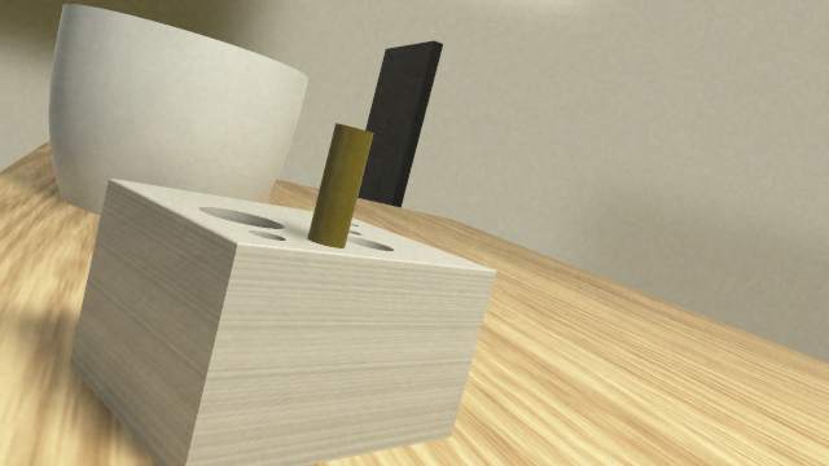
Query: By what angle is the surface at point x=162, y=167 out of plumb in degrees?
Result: 12
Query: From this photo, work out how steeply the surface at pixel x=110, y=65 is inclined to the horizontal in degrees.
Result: 89
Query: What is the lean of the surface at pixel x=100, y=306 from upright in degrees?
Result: 0
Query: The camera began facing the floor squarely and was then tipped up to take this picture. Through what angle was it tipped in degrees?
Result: 85
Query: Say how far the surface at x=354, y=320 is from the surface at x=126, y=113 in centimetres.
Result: 38.8
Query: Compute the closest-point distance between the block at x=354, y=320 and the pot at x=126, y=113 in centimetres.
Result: 26.1
